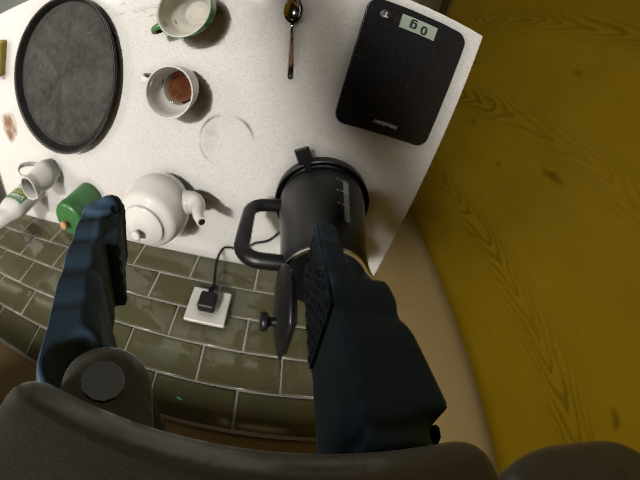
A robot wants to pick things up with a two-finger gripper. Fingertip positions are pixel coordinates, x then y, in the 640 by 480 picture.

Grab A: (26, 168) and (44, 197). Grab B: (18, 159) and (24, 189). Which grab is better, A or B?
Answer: A

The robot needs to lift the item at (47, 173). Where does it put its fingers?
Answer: [[29, 166], [45, 195]]

